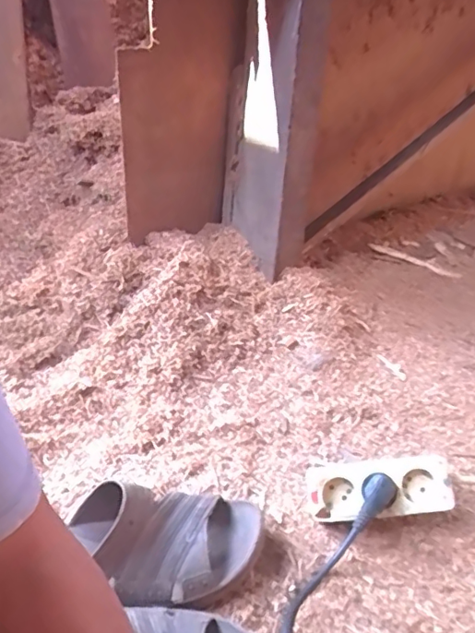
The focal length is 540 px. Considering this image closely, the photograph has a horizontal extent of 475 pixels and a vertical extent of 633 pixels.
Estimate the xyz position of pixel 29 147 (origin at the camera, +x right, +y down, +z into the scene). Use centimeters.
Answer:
(-45.6, -37.1, 117.0)

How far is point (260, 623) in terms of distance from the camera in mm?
533

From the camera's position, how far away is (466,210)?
4.315 feet

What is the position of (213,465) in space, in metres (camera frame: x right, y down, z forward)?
(-0.030, 0.187, 0.692)

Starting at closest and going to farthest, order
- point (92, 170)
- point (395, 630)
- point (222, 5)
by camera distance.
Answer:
point (395, 630)
point (222, 5)
point (92, 170)

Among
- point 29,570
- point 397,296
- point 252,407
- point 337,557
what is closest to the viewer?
point 29,570

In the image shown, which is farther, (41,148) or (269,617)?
(41,148)

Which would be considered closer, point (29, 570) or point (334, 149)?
point (29, 570)

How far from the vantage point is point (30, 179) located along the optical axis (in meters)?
1.129

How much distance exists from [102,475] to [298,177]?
1.767ft

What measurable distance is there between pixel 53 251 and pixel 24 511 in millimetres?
788

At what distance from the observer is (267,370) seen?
0.825 m

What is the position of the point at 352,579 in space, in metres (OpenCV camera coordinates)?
(0.119, 0.271, 0.572)

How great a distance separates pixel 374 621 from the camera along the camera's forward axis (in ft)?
1.760

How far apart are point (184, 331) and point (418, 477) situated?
399 mm

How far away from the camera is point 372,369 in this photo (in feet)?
2.715

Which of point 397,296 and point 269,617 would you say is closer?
point 269,617

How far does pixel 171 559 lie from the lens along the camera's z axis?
1.799 feet

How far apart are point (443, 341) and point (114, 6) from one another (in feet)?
3.398

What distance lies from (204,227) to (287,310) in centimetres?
26.3

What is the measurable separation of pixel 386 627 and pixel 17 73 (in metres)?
1.201

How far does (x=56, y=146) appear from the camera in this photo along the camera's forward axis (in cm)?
116.6

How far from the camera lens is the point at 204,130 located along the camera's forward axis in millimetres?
958
